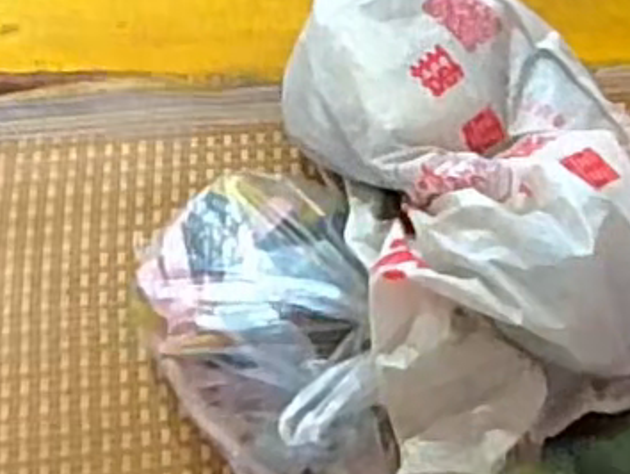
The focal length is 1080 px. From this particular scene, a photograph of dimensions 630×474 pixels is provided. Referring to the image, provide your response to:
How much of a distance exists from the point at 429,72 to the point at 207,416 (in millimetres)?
263

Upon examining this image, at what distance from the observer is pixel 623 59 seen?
0.87 m

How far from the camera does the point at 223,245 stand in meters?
0.70

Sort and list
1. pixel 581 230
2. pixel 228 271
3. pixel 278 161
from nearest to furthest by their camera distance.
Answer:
pixel 581 230, pixel 228 271, pixel 278 161

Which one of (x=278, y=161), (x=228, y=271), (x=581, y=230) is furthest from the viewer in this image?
(x=278, y=161)

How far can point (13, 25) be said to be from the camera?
82.3cm

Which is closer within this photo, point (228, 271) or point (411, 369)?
point (411, 369)

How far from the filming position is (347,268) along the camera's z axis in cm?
68.3

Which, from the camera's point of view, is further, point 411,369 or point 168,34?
point 168,34

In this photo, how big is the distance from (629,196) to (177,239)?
28.9 cm

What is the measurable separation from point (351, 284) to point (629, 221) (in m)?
0.17

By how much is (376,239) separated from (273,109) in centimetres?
17.7

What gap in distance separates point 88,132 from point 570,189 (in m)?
0.35

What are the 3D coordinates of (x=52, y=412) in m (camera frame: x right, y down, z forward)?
(-0.167, 0.112, 0.698)

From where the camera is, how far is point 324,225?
0.70m

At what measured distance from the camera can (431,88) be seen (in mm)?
705

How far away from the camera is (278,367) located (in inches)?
25.46

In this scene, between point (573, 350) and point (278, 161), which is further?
point (278, 161)

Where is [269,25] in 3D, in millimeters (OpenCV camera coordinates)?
(-35, -164, 837)

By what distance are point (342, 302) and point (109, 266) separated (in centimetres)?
18.1

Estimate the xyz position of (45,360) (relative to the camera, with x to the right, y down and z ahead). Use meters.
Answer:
(-0.176, 0.081, 0.713)

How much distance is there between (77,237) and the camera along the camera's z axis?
757 mm

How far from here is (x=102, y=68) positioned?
814 millimetres
